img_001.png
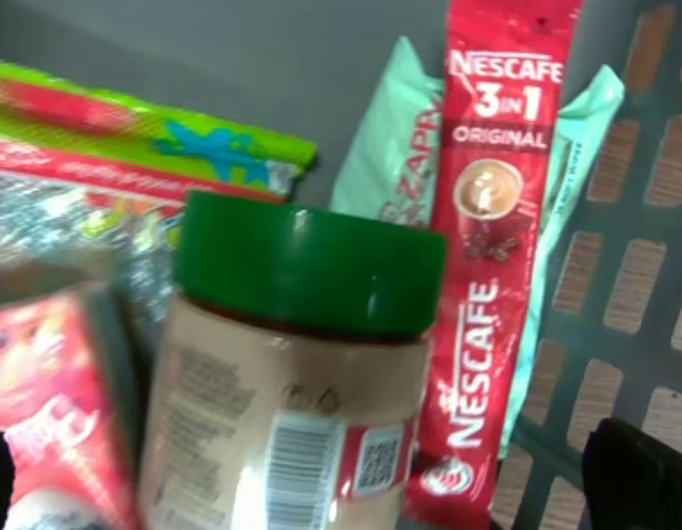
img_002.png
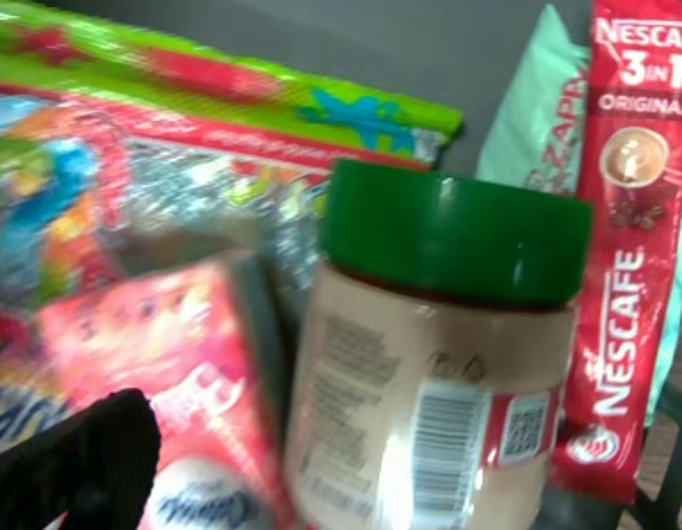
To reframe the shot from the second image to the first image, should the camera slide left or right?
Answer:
right
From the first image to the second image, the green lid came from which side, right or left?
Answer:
left
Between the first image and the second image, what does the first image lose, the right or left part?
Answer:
left
